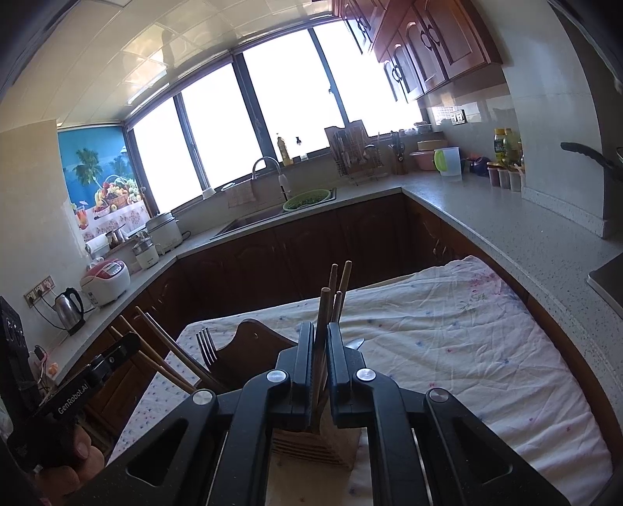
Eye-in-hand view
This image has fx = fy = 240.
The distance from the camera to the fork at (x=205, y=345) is 24 cm.
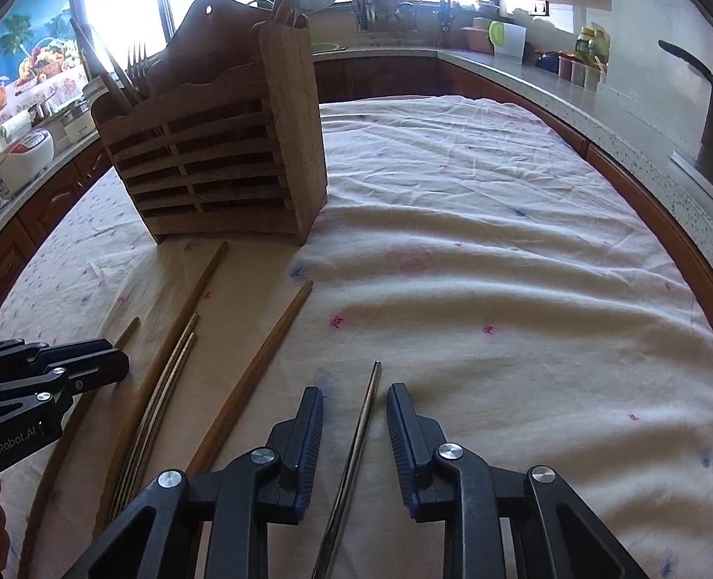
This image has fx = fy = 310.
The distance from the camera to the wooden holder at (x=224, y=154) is 16 cm.
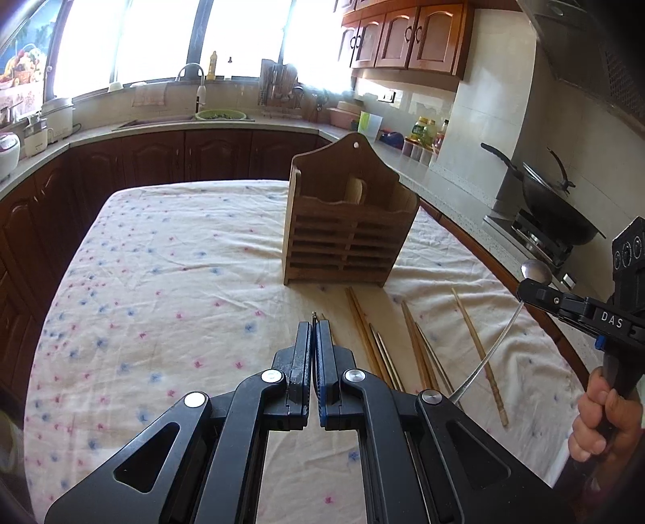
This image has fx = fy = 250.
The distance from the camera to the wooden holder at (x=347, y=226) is 27 cm.
